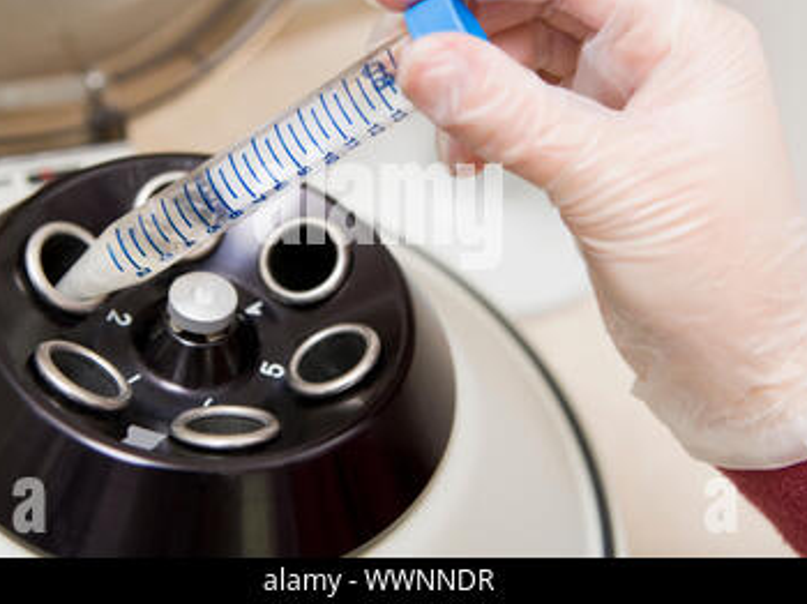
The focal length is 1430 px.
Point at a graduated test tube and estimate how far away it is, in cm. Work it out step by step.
Location: (261, 160)
Edges: (63, 293), (473, 17)
Span in the image = √((473 - 63)² + (293 - 17)²) = 494 px
Real span ≈ 12.5 cm
Distance from the camera = focal length · real span / span in the image = 1430 · 12.5 / 494 = 36.2 cm
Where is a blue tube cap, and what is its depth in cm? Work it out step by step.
Location: (441, 17)
Edges: (404, 12), (478, 21)
Span in the image = √((478 - 404)² + (21 - 12)²) = 75 px
Real span ≈ 1.7 cm
Distance from the camera = focal length · real span / span in the image = 1430 · 1.7 / 75 = 32.4 cm
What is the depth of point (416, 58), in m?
0.325
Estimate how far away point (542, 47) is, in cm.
42.0
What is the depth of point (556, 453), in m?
0.411
